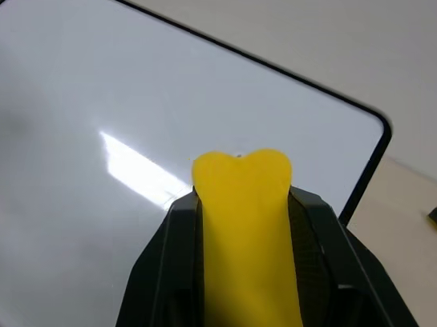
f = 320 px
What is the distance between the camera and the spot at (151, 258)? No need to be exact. Close to 7 centimetres.
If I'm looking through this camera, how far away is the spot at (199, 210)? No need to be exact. About 9 centimetres from the camera.
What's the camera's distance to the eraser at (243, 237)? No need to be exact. The camera is 9 centimetres from the eraser at (243, 237).
